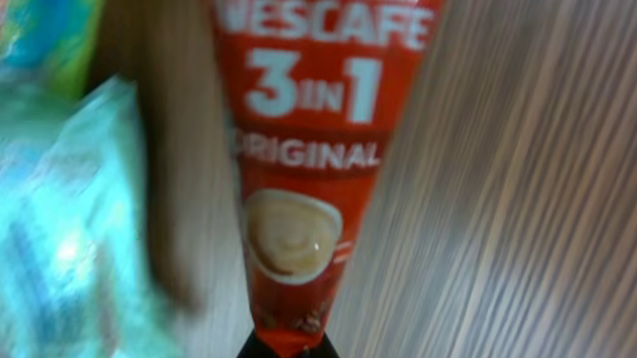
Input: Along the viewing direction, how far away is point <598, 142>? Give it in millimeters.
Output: 151 millimeters
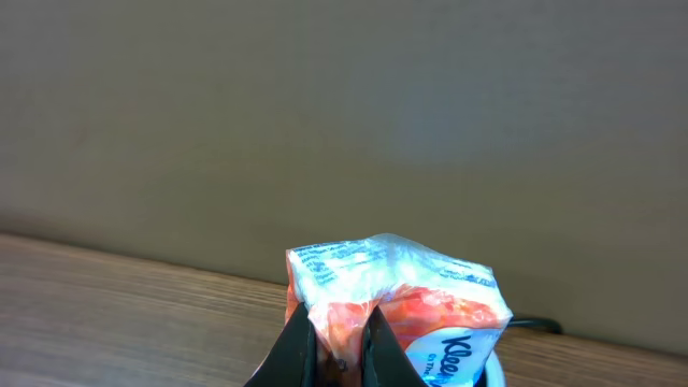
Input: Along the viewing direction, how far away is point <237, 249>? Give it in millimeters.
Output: 271 millimeters
